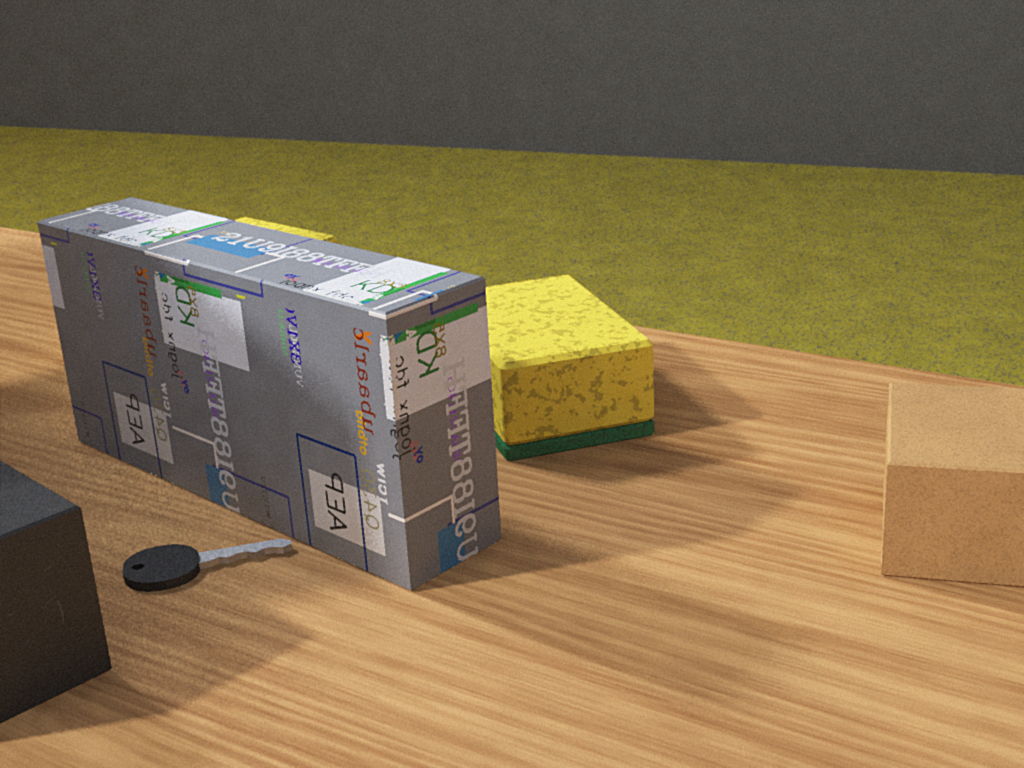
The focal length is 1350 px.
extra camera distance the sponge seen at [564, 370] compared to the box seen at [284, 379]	6.6 cm
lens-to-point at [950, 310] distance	239.1 cm
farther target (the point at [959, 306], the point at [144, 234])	the point at [959, 306]
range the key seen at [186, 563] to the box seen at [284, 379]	6.7 cm
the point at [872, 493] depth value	45.7 cm
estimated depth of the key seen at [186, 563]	42.9 cm
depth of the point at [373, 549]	41.8 cm
